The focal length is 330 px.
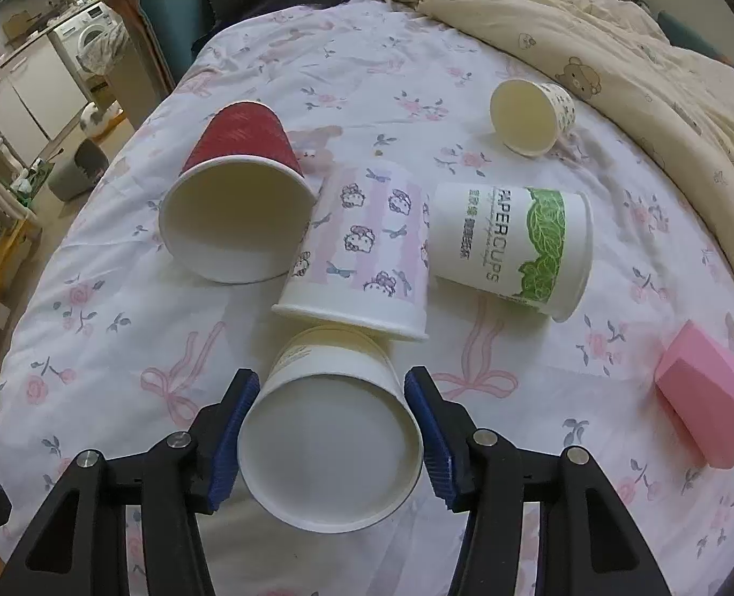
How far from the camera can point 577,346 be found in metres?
0.173

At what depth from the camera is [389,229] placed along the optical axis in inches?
4.98

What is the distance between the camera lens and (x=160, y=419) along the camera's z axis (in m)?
0.152

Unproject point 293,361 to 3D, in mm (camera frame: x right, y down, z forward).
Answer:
(-23, 20, 100)

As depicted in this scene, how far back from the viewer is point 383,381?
9.5cm

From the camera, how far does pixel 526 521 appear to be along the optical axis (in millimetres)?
128

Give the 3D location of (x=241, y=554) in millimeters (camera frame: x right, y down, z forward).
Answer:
(-59, 132, 122)

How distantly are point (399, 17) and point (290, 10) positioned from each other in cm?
21.0

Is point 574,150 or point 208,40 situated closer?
point 574,150

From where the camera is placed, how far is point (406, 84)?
307 millimetres

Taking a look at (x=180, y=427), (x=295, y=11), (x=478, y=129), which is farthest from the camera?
(x=295, y=11)

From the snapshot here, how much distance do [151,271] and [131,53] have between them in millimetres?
674

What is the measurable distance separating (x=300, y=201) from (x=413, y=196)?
5.8 centimetres

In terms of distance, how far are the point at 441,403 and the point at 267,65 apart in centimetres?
42.8

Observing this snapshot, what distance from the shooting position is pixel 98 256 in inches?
7.64

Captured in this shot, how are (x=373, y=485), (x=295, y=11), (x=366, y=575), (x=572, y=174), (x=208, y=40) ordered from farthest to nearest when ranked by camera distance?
(x=295, y=11) > (x=208, y=40) > (x=572, y=174) > (x=366, y=575) > (x=373, y=485)

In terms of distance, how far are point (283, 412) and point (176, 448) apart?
0.032m

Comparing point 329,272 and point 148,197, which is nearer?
point 329,272

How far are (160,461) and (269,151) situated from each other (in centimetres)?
14.6

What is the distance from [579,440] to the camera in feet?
0.482

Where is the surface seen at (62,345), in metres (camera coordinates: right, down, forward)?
(-0.215, 0.036, 0.159)

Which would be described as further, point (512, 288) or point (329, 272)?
point (512, 288)

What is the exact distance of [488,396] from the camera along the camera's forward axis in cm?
16.3
